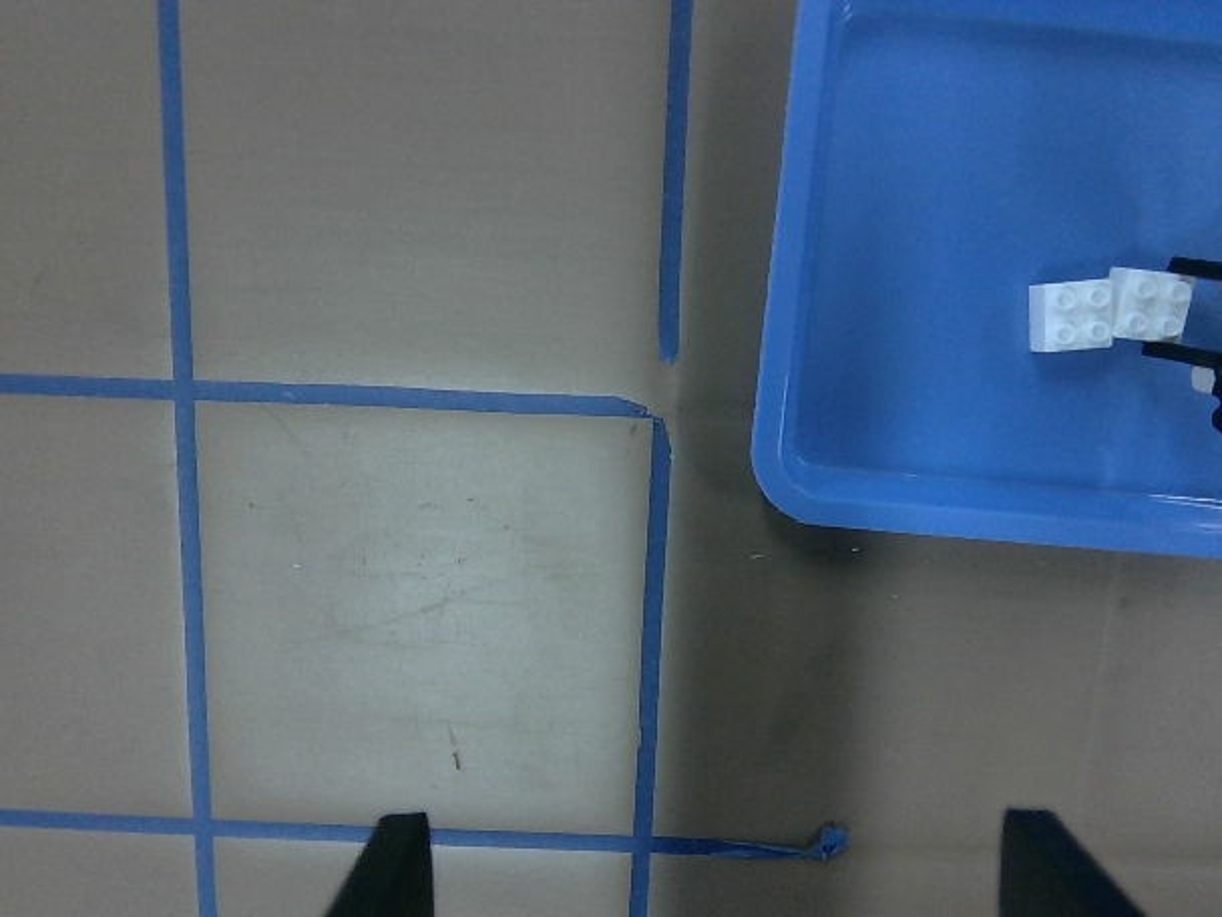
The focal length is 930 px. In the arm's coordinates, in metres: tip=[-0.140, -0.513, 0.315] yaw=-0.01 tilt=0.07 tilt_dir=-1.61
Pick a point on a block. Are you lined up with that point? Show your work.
Block: pixel (1070, 312)
Spot straight below the gripper: (674, 487)
Offset right in the image: about 0.187 m
Offset up in the image: about 0.085 m
Image right, in the arm's axes = (cos(yaw), sin(yaw)) = (cos(-0.01), sin(-0.01)) = (1.000, -0.010)
Image up, in the arm's axes = (-sin(yaw), cos(yaw)) = (0.010, 1.000)
Move = offset right * image right + offset up * image up = 0.187 * (1.000, -0.010) + 0.085 * (0.010, 1.000) = (0.188, 0.083) m
Target = tip + move = (-0.140, -0.513) + (0.188, 0.083) = (0.048, -0.430) m
Distance to move = sqrt(0.188^2 + 0.083^2) = 0.206 m
Lined up (within 0.02 m)? 0.206 >= 0.02, so no
